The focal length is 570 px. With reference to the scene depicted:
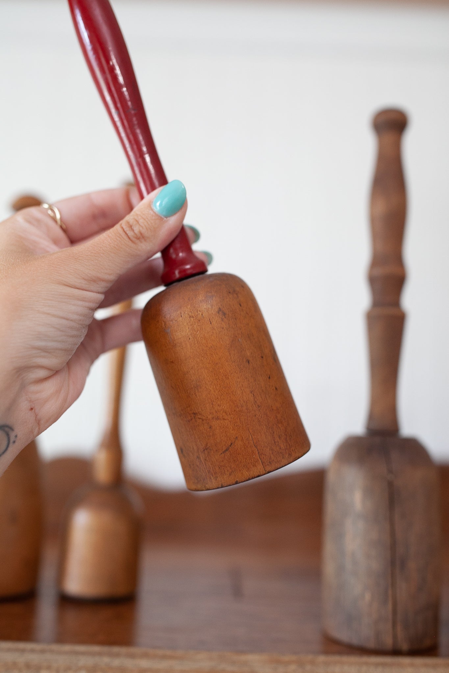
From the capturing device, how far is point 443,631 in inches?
20.1

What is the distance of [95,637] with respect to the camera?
456mm

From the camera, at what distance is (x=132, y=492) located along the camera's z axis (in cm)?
62

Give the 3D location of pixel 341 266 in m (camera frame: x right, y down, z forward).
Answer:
(0.20, -0.12, 0.97)

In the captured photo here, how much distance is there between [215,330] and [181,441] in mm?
76

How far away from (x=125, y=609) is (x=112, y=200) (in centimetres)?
38

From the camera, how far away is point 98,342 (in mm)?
497

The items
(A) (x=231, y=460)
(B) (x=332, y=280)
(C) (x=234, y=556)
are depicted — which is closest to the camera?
(A) (x=231, y=460)

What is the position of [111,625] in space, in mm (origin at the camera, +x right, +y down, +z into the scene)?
(-97, 247, 488)

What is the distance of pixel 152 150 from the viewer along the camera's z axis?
0.38 meters

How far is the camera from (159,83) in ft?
3.34

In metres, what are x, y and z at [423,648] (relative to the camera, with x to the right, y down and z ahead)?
(0.16, 0.25, 0.46)

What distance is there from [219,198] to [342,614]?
0.70 metres

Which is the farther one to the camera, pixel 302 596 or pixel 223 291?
pixel 302 596

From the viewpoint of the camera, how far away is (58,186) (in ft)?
3.28

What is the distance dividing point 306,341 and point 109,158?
47cm

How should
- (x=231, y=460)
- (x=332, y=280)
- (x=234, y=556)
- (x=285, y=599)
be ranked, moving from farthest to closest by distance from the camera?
(x=332, y=280), (x=234, y=556), (x=285, y=599), (x=231, y=460)

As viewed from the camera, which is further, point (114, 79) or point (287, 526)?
point (287, 526)

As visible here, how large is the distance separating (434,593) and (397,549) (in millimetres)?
50

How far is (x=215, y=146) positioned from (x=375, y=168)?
506mm

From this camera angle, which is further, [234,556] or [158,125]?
[158,125]

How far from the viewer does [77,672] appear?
385 millimetres

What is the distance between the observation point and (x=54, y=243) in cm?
48
